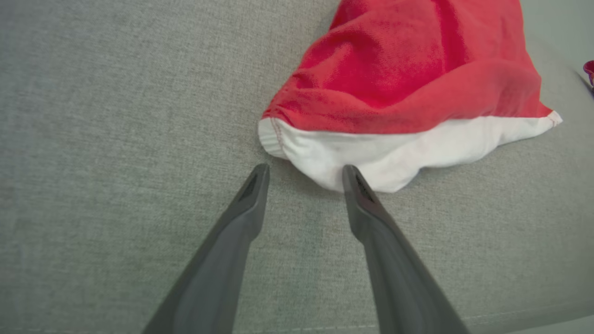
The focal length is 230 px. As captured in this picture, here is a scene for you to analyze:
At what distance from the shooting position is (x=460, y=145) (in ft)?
0.41

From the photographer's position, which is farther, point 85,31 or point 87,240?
point 85,31

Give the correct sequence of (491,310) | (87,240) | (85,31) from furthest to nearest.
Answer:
(491,310)
(85,31)
(87,240)

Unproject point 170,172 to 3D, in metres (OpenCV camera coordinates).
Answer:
(-0.059, 0.006, 0.104)

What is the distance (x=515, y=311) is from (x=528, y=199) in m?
0.09

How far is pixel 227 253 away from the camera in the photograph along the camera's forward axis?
0.221 ft

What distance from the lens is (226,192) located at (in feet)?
0.36

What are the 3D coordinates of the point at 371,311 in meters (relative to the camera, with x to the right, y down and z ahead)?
(0.040, 0.082, 0.119)

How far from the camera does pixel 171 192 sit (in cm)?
10.2

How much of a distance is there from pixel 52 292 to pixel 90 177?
0.05 metres

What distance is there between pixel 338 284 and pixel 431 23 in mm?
142

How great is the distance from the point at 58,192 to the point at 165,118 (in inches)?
2.10

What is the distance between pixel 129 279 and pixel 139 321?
18 mm

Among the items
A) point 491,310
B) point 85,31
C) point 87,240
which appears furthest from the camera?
point 491,310

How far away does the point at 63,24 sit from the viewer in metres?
0.11

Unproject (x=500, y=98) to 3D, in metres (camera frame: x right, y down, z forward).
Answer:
(0.133, -0.040, 0.142)

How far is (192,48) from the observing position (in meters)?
0.13

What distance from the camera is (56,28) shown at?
0.11 metres

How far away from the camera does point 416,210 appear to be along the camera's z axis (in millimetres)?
142

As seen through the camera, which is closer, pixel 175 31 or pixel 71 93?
pixel 71 93

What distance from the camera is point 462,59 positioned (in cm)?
12.0

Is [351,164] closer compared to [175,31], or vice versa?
[351,164]

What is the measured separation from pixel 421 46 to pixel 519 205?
0.534 feet
